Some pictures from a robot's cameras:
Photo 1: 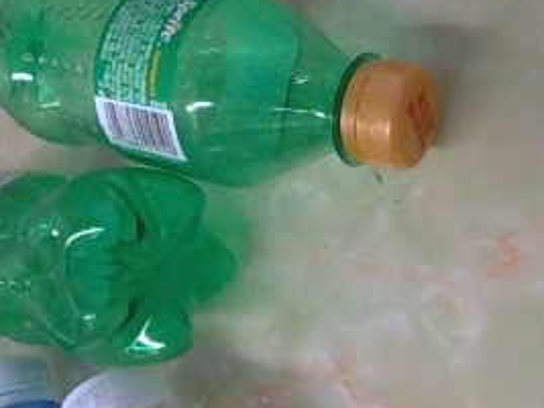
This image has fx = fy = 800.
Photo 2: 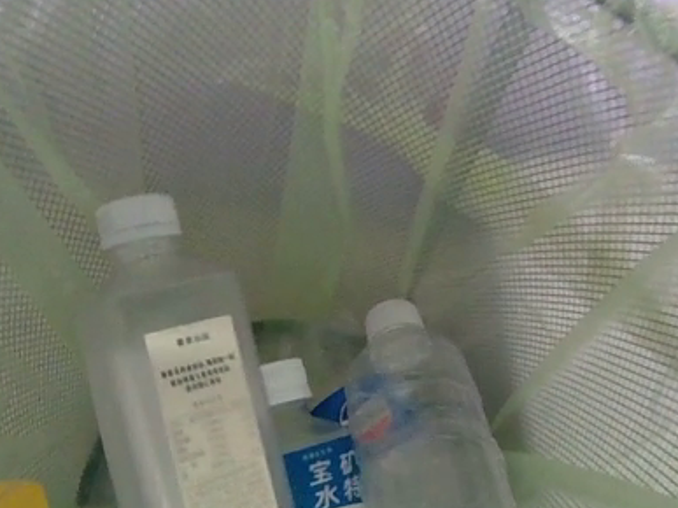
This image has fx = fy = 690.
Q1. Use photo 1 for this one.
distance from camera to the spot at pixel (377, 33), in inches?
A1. The z-distance from the camera to the spot at pixel (377, 33) is 9.9 in.

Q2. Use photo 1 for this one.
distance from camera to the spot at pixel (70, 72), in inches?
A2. The spot at pixel (70, 72) is at a depth of 10.0 in.

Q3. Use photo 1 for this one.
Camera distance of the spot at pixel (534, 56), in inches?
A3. Measured from the camera, the spot at pixel (534, 56) is 8.5 in away.

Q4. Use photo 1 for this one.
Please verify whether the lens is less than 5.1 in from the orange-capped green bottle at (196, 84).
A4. no

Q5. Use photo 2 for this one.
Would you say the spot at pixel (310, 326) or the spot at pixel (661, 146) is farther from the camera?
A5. Looking at the spot at pixel (310, 326) and the spot at pixel (661, 146), the one further back is the spot at pixel (310, 326).

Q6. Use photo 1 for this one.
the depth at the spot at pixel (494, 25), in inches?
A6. The spot at pixel (494, 25) has a depth from the camera of 8.9 in.

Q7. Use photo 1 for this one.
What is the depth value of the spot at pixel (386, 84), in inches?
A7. The depth at the spot at pixel (386, 84) is 8.2 in.

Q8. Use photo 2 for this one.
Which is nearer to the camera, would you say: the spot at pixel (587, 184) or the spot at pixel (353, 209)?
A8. Checking the spot at pixel (587, 184) against the spot at pixel (353, 209), the one with less depth is the spot at pixel (587, 184).

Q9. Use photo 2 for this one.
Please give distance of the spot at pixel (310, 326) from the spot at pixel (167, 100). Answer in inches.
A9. Measured in 3D, the distance from the spot at pixel (310, 326) to the spot at pixel (167, 100) is 7.6 in.

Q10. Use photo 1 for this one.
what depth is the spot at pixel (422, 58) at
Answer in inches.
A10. The camera is separated from the spot at pixel (422, 58) by 9.5 in.

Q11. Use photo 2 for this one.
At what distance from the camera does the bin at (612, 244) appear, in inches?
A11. Relative to the camera, the bin at (612, 244) sits at a depth of 8.9 in.

